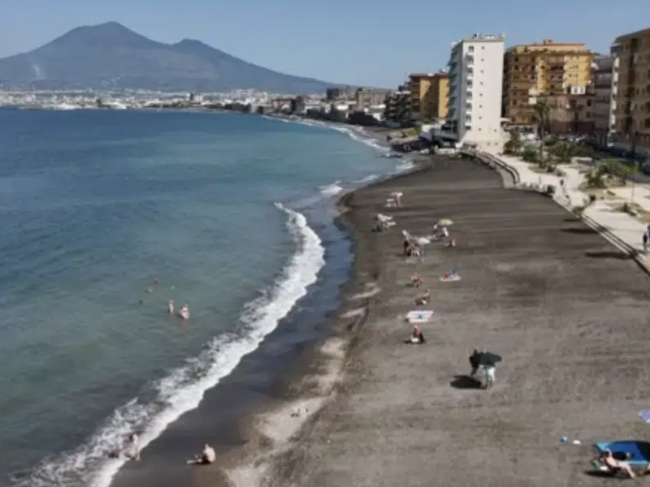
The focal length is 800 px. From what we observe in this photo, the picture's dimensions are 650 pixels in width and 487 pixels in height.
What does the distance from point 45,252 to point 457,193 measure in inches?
1607

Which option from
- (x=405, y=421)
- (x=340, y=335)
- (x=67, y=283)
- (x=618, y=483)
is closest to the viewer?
(x=618, y=483)

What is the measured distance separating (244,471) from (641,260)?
27366mm

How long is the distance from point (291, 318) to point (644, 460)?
19880 mm

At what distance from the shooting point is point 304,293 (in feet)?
137

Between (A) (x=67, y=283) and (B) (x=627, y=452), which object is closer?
(B) (x=627, y=452)

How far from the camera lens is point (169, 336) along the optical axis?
34.5m

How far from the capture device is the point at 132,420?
84.2 feet

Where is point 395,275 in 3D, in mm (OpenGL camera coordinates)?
(3807, -1738, -43289)

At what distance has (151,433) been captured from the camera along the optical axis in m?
24.6

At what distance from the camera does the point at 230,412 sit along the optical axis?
26216 mm

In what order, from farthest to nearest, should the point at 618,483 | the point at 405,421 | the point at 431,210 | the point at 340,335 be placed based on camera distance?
the point at 431,210, the point at 340,335, the point at 405,421, the point at 618,483

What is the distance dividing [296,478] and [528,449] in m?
6.16

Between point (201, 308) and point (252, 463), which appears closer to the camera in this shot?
point (252, 463)

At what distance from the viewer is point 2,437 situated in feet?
80.1

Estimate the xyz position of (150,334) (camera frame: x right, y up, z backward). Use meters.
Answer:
(-7.49, -3.93, -34.68)

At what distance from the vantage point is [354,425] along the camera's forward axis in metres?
23.7

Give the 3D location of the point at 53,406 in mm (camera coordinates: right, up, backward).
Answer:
(-8993, -5395, -26794)

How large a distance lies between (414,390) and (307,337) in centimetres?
883

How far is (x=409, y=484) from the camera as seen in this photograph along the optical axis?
19749 millimetres

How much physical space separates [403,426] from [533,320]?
1161 centimetres

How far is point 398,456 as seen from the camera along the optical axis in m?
21.3
